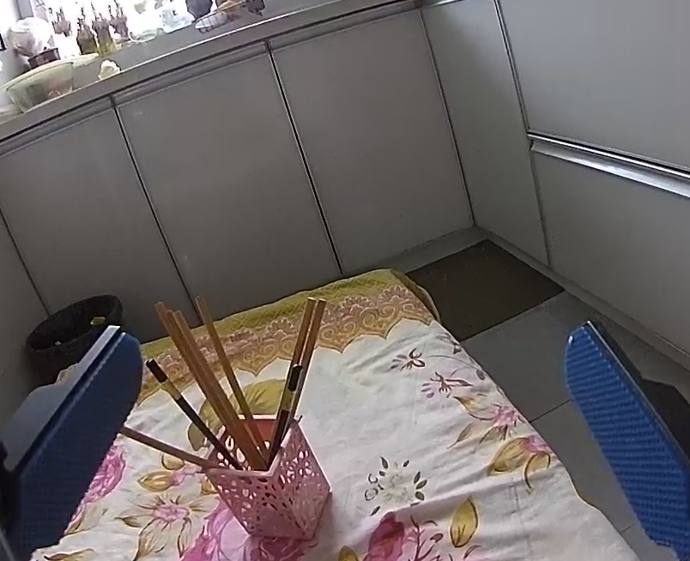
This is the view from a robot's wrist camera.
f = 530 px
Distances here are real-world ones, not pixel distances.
Measured point to point, pixel (295,252) and pixel (486,358) are 56.9 cm apart.
The Euclidean distance from pixel (16,186) to pixel (560,406) measures 131.9 cm.
In camera coordinates, pixel (370,187) has a depth of 136.4 cm.
Pixel (295,252) is more remote from the camera than pixel (553,214) by 36.1 cm.
